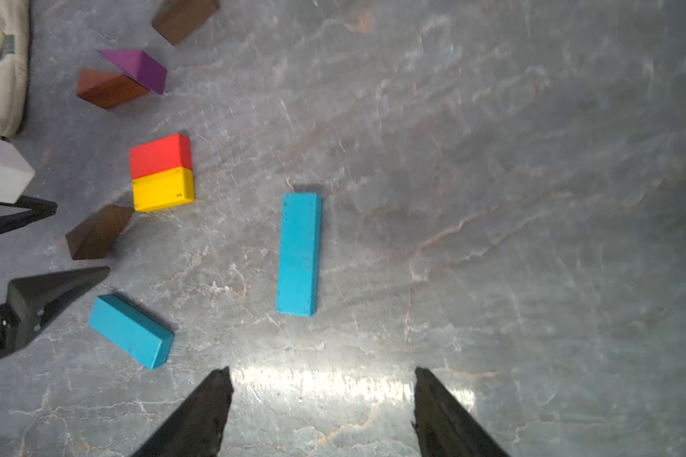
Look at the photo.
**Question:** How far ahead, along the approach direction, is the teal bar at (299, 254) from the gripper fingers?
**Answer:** ~4.8 in

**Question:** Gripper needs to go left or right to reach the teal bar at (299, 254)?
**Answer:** left

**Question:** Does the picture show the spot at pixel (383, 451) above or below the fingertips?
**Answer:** below

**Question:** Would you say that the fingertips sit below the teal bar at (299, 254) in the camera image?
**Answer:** yes

